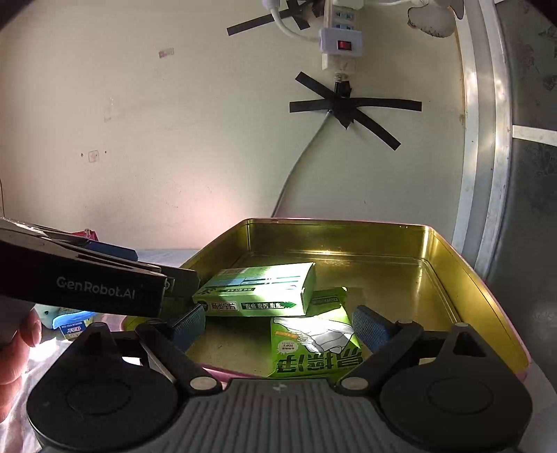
Operator: What is the distance between the camera and pixel column 80, row 144?
A. 0.190 m
B. 0.408 m
Robot: B
Operator: Give me the depth of pixel column 339, row 224.
A. 0.251 m
B. 0.396 m
Robot: B
Operator: Which one's further back, pixel column 177, row 252 or pixel column 337, row 319?
A. pixel column 177, row 252
B. pixel column 337, row 319
Robot: A
Operator: For this image, determine the depth of pixel column 243, row 332.
A. 0.254 m
B. 0.399 m
Robot: A
Operator: What depth would a depth sensor at the camera report for pixel column 455, row 94?
A. 0.343 m
B. 0.618 m
Robot: A
Operator: Report the depth value at pixel column 408, row 207.
A. 0.807 m
B. 0.439 m
Robot: B
